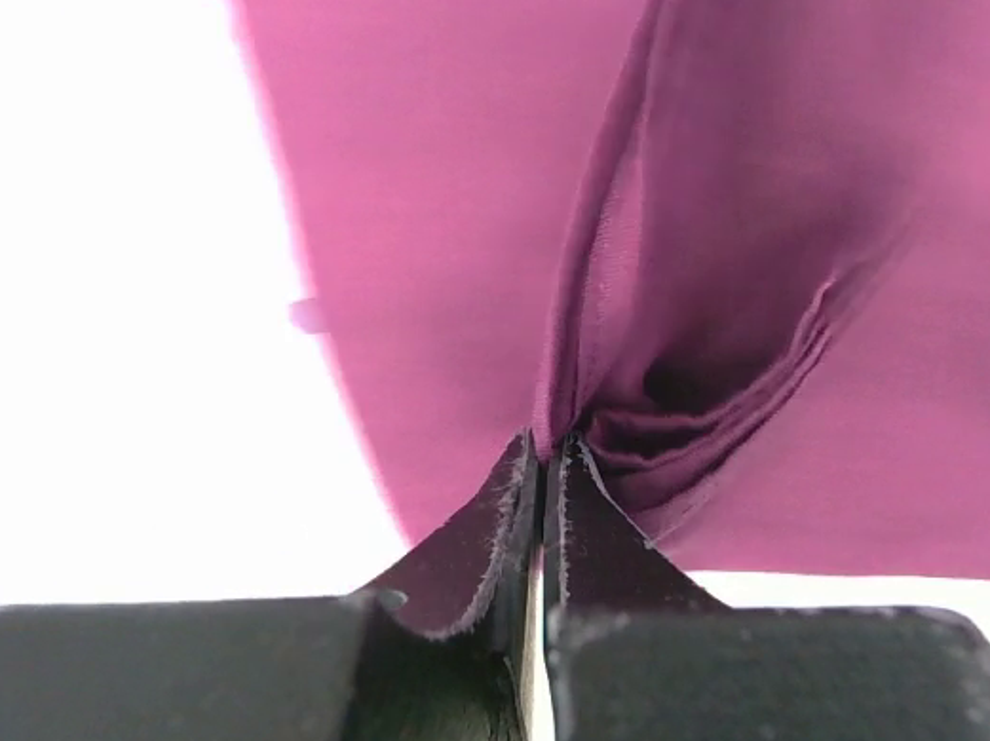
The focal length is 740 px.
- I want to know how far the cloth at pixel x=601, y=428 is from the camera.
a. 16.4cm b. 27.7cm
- a
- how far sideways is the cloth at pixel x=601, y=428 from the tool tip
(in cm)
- Right: 1.0cm
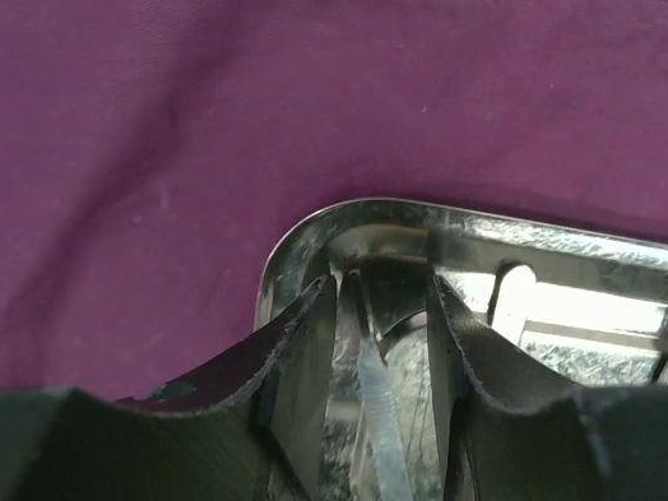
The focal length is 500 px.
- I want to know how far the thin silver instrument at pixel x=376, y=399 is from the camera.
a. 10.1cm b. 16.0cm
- b
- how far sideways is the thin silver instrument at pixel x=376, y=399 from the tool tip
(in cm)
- Left: 0.3cm
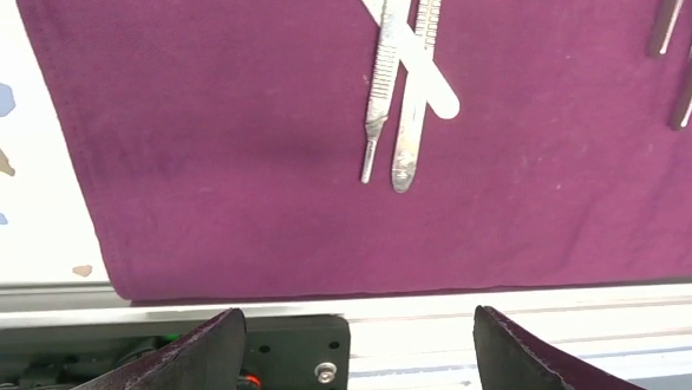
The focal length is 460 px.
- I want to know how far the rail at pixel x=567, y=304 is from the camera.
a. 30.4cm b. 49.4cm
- a
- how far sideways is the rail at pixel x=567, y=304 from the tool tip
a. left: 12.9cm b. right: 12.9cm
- b
